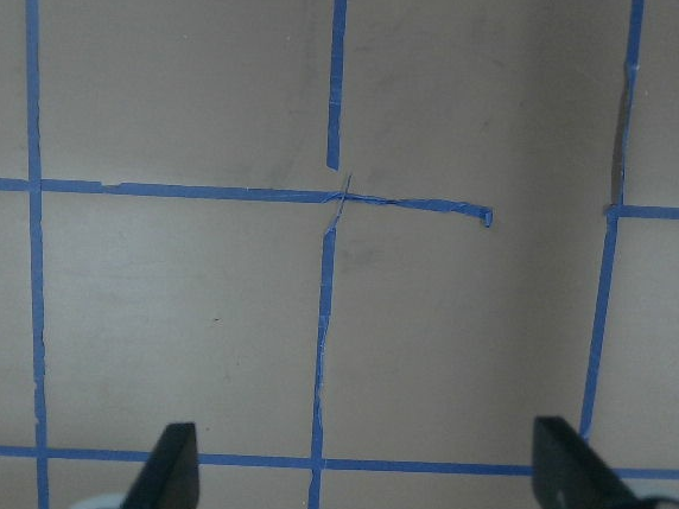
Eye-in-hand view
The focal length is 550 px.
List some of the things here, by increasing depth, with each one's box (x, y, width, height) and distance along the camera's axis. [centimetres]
1. blue tape: [42, 179, 451, 48], 46.0 cm
2. blue tape: [46, 448, 104, 15], 48.8 cm
3. blue tape: [199, 453, 113, 17], 49.1 cm
4. blue tape: [325, 459, 207, 17], 49.2 cm

